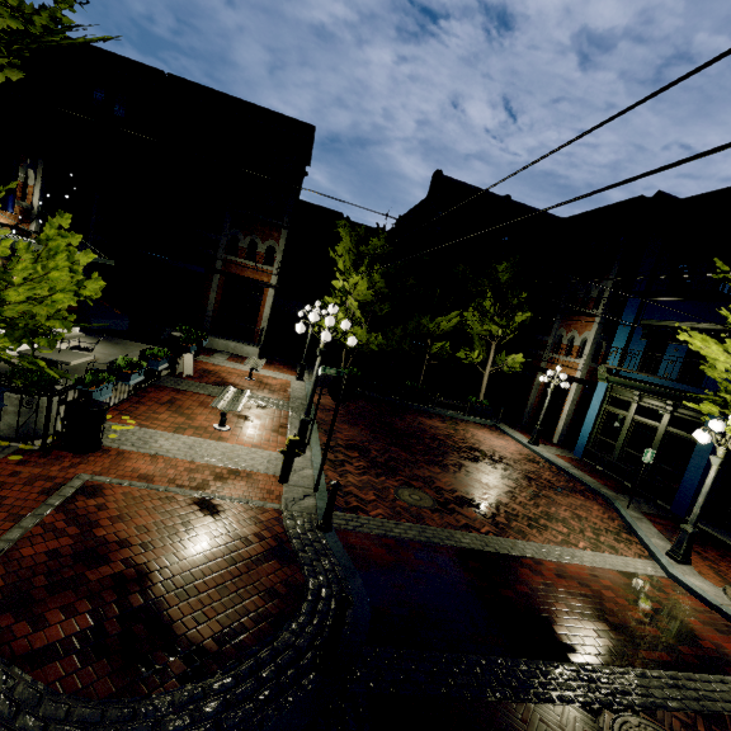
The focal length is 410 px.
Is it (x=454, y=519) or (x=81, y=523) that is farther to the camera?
(x=454, y=519)

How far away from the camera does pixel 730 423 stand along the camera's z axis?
8.82 metres

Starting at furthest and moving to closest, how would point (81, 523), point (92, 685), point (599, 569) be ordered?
point (599, 569) → point (81, 523) → point (92, 685)

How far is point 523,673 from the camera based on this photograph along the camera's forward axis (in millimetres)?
4934

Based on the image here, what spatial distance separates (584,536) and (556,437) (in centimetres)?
1109

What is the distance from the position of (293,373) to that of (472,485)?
11.4 meters

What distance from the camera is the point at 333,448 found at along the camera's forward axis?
444 inches

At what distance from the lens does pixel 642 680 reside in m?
5.32

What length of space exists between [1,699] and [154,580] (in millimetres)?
1653

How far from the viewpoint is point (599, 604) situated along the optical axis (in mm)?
6897

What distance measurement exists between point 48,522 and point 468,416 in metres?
18.1

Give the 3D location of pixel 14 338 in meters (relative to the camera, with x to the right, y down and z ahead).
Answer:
(-2.66, -0.20, 3.13)

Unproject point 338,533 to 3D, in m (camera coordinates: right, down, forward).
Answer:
(-0.48, 2.96, 7.03)

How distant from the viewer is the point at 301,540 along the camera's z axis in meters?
6.37

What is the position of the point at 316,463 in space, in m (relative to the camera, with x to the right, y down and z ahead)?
(-1.15, 2.33, 9.49)

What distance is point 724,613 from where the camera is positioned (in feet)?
24.7

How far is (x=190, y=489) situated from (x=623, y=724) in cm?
686

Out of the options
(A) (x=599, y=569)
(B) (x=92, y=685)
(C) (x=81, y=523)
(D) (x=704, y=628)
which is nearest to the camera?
(B) (x=92, y=685)

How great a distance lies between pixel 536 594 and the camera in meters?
6.71

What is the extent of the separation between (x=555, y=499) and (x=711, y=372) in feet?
17.1

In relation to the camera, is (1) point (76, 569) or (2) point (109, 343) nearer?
(1) point (76, 569)

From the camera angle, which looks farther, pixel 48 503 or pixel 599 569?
pixel 599 569

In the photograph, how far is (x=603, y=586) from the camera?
24.7 feet
